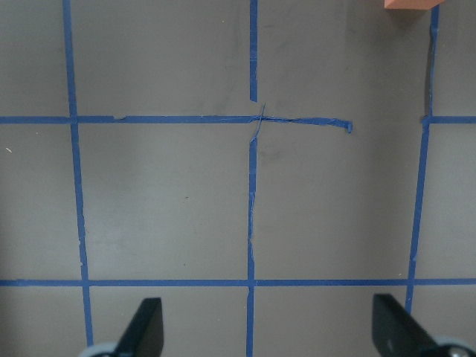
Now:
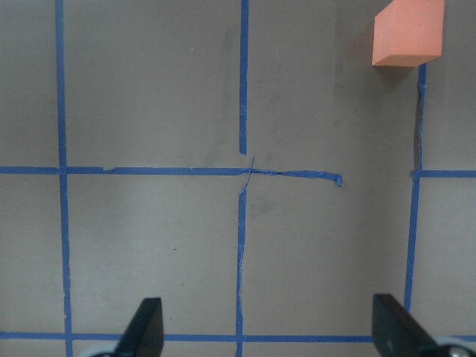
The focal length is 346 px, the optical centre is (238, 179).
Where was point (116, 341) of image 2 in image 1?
[131, 287]
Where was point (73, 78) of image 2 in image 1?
[80, 24]
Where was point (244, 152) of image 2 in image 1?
[254, 100]
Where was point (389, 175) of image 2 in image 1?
[399, 121]
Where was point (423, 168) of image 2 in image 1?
[434, 114]
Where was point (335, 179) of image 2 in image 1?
[346, 126]
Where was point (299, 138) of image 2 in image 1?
[310, 84]
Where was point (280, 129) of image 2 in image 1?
[291, 75]
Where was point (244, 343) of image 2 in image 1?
[255, 287]
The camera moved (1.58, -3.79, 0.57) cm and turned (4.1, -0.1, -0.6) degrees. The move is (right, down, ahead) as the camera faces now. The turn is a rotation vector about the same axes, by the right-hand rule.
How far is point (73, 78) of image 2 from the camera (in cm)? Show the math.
Same point in image 1: (80, 24)
Lens distortion: small
With the camera's turn undone = (80, 24) rotated by (-4.1, 0.1, 0.6) degrees = (87, 51)
Parallax in y = 51 − 78 = -27 px
Pixels from centre = 51 − 179 = -128 px
Depth = (focal length × move down − pixels from centre × move ahead) ÷ parallax = (346 × (-3.79) − (-128) × 0.57) ÷ (-27) = (-1311.34 − (-72.96)) ÷ (-27) = -1238.38 ÷ (-27) = 45.9 cm
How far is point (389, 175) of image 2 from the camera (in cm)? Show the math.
Same point in image 1: (399, 121)
Lens distortion: small
With the camera's turn undone = (399, 121) rotated by (-4.1, 0.1, 0.6) degrees = (399, 148)
Parallax in y = 148 − 175 = -27 px
Pixels from centre = 148 − 179 = -31 px
Depth = (focal length × move down − pixels from centre × move ahead) ÷ parallax = (346 × (-3.79) − (-31) × 0.57) ÷ (-27) = (-1311.34 − (-17.67)) ÷ (-27) = -1293.67 ÷ (-27) = 47.9 cm
